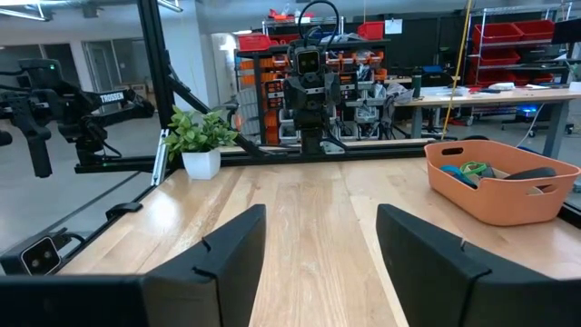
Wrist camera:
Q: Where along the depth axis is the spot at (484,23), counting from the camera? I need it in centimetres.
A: About 409.0 centimetres
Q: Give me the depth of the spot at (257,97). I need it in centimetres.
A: About 251.4 centimetres
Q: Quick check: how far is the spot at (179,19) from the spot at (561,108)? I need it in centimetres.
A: About 434.3 centimetres
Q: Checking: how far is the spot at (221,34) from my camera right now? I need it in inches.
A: About 174.2 inches
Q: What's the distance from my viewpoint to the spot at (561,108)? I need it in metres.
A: About 2.338 metres
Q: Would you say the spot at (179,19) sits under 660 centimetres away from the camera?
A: Yes
